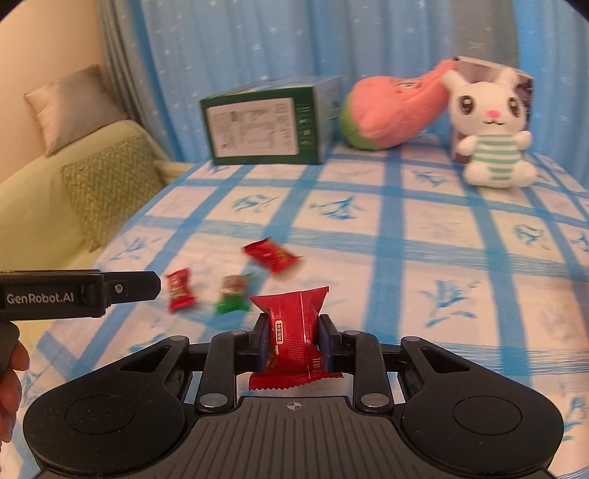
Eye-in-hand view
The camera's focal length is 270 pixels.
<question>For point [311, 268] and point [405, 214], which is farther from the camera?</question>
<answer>Point [405, 214]</answer>
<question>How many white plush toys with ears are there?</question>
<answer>There is one white plush toy with ears.</answer>
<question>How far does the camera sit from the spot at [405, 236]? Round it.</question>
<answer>Approximately 0.27m</answer>
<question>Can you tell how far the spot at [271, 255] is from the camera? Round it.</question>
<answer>Approximately 0.25m</answer>
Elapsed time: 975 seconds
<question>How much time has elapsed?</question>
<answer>975 seconds</answer>
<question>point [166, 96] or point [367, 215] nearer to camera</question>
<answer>Point [367, 215]</answer>
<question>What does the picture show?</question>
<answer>A black gripper is over a table with a blue and white checked cloth, with small wrapped packets, a green box and plush toys on it, and a light green seat with cushions behind.</answer>
